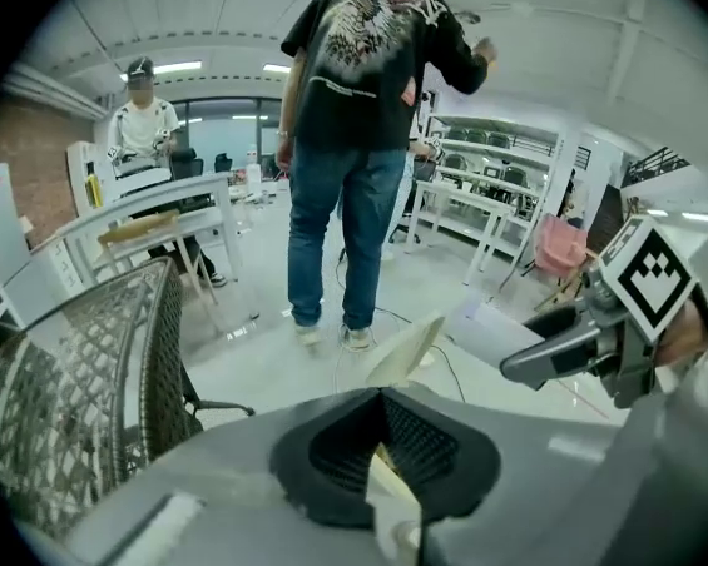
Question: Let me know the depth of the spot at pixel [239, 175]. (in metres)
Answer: 4.00 m

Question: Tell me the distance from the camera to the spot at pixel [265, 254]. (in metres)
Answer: 1.83 m

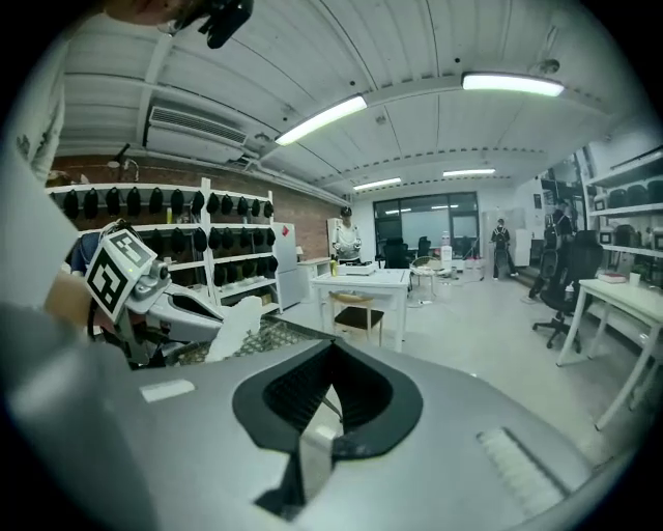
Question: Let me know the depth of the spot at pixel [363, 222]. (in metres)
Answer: 5.21 m

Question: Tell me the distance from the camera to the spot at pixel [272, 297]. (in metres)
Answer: 2.56 m

